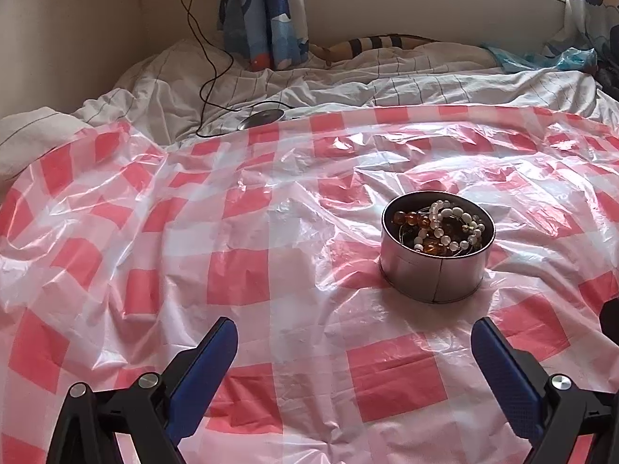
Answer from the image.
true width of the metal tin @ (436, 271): 8.4 cm.
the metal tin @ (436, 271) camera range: 20.6 cm.
